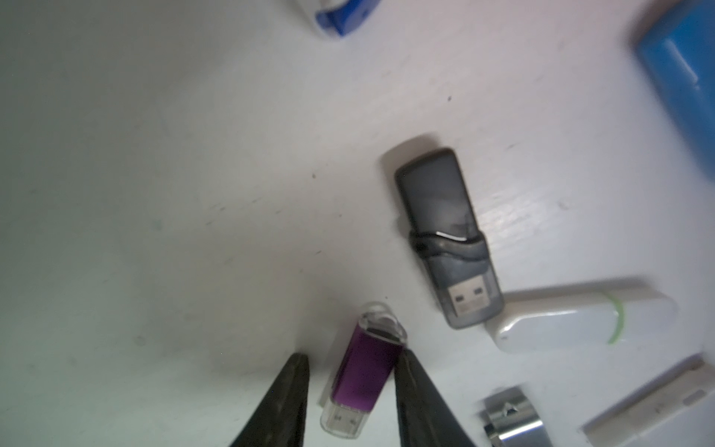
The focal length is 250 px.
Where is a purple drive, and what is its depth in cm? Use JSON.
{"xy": [363, 372], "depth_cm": 8.7}
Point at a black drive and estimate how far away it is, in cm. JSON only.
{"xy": [444, 232], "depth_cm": 7.1}
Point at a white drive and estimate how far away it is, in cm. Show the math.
Location: (581, 322)
Opposite edges: (579, 294), (584, 345)
Apparent size = sqrt((584 - 579)^2 + (345 - 294)^2) = 51 px
True size: about 1.7 cm
Depth = focal length * true size / apparent size = 250 * 1.7 / 51 = 8.3 cm
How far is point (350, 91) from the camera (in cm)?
6.5
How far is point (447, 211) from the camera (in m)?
0.069
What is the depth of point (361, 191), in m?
0.074
